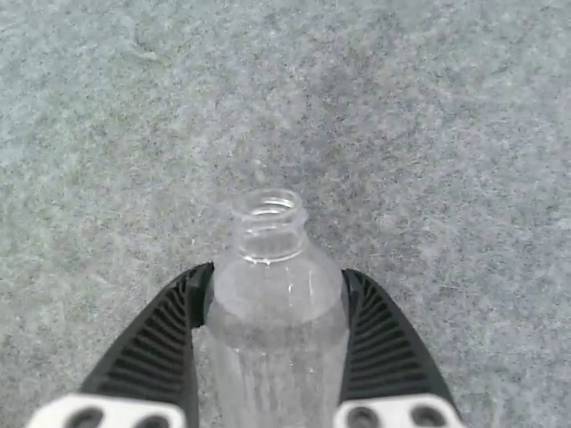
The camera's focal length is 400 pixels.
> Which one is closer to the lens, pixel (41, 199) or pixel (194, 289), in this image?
pixel (194, 289)
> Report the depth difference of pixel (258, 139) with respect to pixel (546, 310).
4 centimetres
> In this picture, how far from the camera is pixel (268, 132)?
22 centimetres
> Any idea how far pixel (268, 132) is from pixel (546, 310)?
16 centimetres
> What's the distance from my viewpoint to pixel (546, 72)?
21 centimetres
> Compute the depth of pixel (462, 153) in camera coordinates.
20 centimetres
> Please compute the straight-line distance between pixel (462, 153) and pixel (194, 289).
15 centimetres
